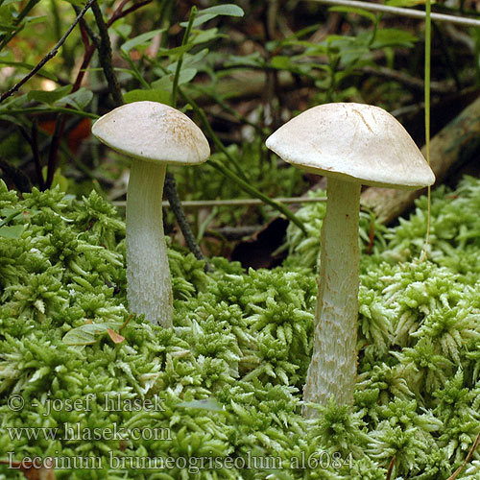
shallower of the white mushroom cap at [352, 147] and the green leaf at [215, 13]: white mushroom cap
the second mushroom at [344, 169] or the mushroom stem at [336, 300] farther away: mushroom stem
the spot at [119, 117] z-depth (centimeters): 23.0
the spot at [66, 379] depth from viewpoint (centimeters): 21.7
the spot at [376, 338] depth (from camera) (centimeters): 27.6
